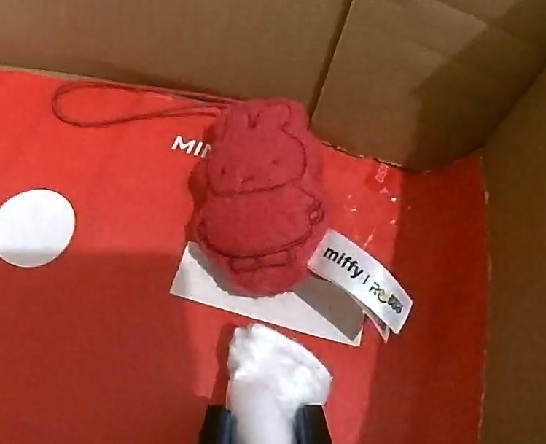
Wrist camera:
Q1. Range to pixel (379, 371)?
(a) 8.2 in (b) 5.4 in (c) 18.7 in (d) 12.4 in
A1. b

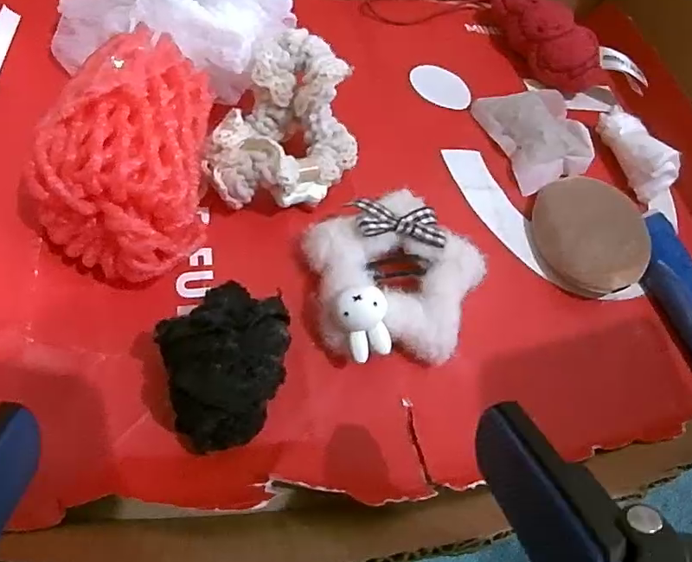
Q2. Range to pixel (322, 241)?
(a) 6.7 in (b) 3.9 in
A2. a

